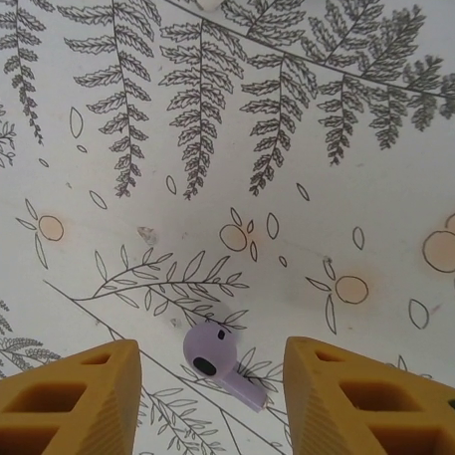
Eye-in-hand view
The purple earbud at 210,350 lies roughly 13 mm from the fingertips.
